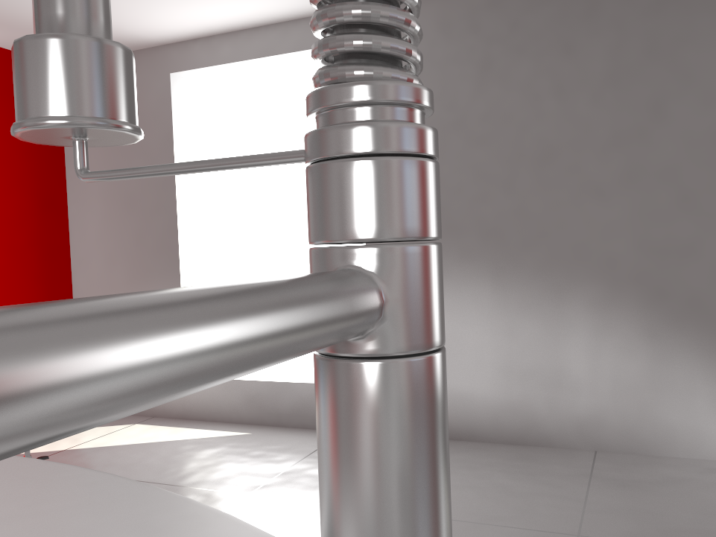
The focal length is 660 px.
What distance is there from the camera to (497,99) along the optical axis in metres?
3.69

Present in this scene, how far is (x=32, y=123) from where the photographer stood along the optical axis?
228 mm

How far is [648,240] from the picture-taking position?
341 centimetres

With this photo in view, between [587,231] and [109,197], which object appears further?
[109,197]

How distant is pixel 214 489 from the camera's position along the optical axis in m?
3.23

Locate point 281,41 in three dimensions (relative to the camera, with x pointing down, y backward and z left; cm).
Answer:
(-144, -421, 49)

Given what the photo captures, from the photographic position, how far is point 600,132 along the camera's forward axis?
3.48m

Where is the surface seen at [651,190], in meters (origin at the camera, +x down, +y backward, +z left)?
(-0.40, -3.40, -1.52)

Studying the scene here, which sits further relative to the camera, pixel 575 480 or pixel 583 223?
pixel 583 223

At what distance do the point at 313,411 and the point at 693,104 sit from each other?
2.79m

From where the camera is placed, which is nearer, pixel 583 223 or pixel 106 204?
pixel 583 223

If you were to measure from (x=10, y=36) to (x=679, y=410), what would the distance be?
15.0 feet

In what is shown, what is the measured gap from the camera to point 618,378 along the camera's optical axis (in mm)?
3499

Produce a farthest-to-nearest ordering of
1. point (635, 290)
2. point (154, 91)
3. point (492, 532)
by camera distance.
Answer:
point (154, 91) > point (635, 290) > point (492, 532)

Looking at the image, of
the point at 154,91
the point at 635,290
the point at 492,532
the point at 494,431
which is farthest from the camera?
the point at 154,91

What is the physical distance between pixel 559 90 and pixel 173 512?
3371mm

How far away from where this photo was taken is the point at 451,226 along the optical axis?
382cm

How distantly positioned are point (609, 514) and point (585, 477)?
437 mm

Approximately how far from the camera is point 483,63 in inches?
146

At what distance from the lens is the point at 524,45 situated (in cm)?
362

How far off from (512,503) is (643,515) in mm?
533

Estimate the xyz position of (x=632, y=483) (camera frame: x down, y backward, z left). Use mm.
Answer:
(1006, -3061, -1285)

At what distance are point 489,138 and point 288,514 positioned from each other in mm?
2248
